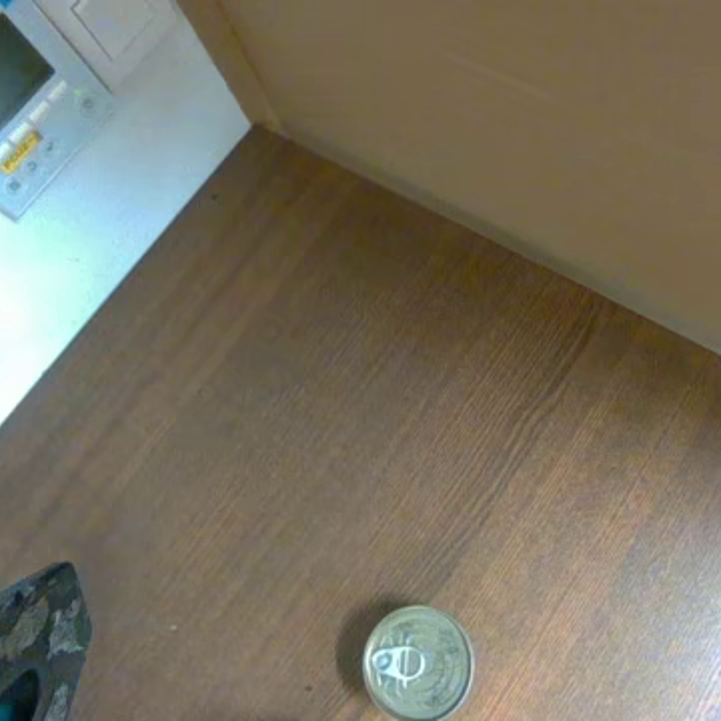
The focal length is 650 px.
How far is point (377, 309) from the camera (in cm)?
58.4
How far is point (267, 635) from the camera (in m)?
0.49
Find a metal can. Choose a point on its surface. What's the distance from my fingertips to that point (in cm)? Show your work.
Where the fingertips would meet: pixel (425, 597), depth ≈ 9.5 cm
Metal can: pixel (417, 659), depth ≈ 44.4 cm
Ahead = object depth - fingertip depth = 44.4 - 9.5 = 34.9 cm
Right of the fingertips ≈ -0.6 cm
Down from the fingertips ≈ 17.2 cm
Straight-line distance = √(ahead² + right² + down²) = √(34.9² + (-0.6)² + 17.2²) = 38.9 cm
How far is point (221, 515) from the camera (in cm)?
53.5
